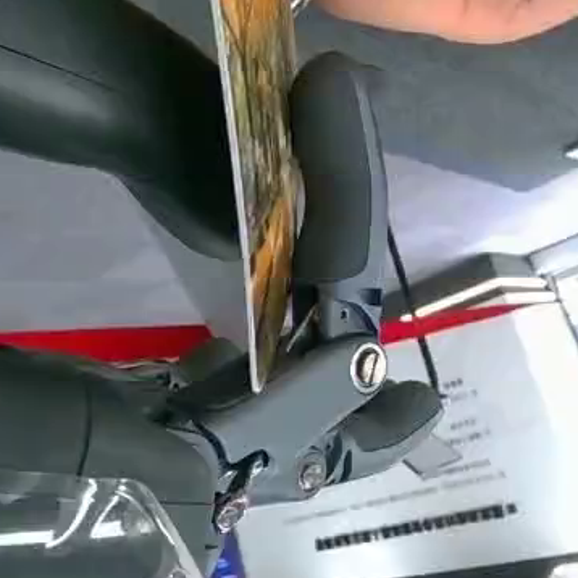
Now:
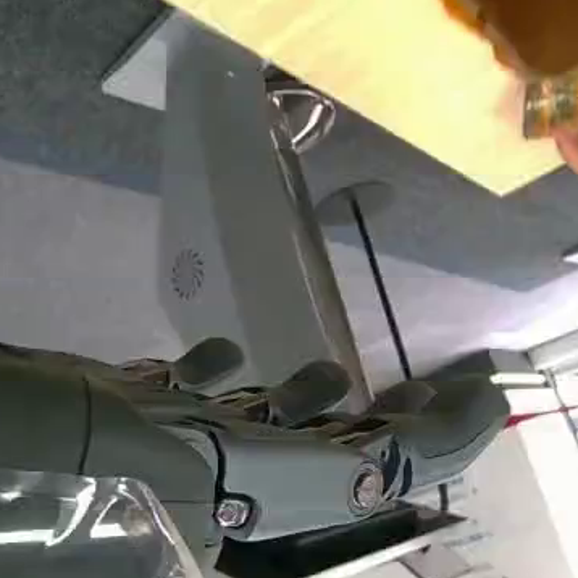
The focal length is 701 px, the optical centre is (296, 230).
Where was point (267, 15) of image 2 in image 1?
out of view
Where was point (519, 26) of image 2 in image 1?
out of view
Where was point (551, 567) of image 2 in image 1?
[547, 462]
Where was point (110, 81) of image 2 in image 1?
out of view
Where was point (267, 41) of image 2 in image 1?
out of view
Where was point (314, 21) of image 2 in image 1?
out of view
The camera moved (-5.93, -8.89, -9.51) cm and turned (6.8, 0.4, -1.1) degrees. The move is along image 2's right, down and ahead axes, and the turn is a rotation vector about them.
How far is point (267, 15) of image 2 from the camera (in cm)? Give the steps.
Same point in image 1: out of view, so can't triangulate
Depth by eye: about 36.8 cm
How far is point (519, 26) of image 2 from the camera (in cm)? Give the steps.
Same point in image 1: out of view, so can't triangulate
Depth by eye: about 23.8 cm
